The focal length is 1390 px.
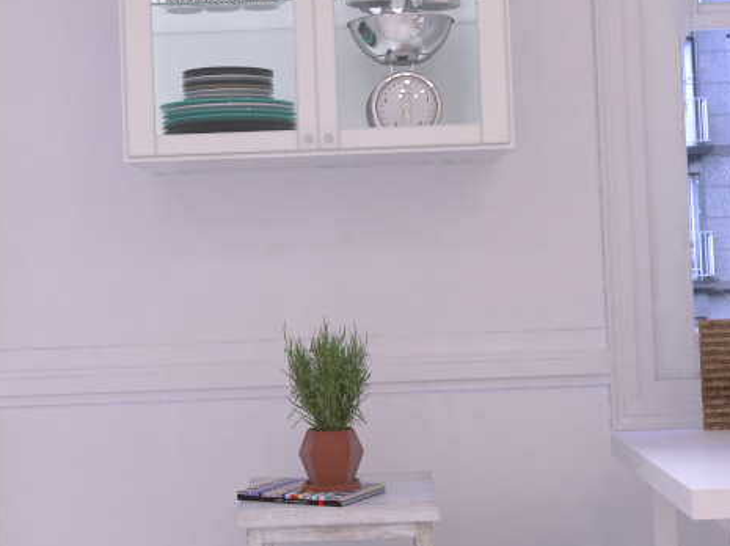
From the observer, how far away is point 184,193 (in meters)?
3.30

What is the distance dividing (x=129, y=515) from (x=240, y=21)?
1.21 meters

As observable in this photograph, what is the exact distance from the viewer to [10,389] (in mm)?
3287

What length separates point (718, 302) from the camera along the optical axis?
6660 mm

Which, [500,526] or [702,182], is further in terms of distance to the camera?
[702,182]

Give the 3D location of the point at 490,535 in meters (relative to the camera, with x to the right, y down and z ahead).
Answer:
(0.30, 0.62, 3.32)

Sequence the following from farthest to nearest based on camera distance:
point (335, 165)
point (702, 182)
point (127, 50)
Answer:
point (702, 182), point (335, 165), point (127, 50)

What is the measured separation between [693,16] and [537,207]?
2.11ft

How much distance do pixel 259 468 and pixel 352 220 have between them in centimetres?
63

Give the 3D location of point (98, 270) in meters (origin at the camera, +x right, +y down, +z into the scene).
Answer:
(-0.63, -0.01, 3.31)

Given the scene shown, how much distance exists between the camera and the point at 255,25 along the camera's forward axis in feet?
9.53

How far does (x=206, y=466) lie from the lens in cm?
331

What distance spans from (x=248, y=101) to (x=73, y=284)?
72 cm

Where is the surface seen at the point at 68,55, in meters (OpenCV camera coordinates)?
(-0.71, -0.52, 3.30)

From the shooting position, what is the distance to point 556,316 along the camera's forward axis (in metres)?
3.31

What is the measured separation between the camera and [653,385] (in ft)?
10.9

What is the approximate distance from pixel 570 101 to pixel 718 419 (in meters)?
0.83

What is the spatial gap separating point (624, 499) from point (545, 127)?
2.95ft

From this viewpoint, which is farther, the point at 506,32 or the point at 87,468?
the point at 87,468

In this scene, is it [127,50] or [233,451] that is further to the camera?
[233,451]

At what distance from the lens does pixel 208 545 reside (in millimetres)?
3316

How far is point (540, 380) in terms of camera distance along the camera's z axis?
330cm

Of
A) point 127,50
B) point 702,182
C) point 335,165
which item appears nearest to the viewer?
point 127,50
